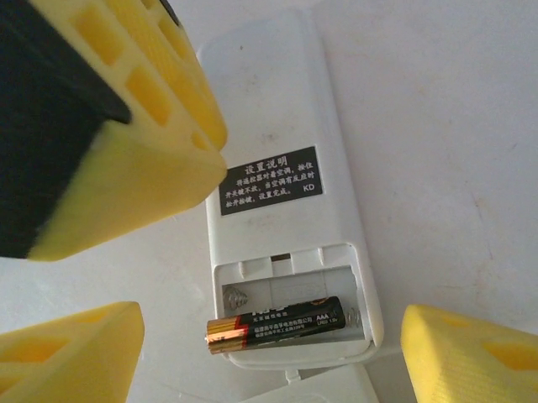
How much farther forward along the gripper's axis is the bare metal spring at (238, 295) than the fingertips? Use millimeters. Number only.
20
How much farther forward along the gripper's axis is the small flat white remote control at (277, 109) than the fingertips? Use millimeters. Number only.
54
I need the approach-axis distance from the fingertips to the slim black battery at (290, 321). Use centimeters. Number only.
0.7
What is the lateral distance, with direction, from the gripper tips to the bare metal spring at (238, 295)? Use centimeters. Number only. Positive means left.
1.2
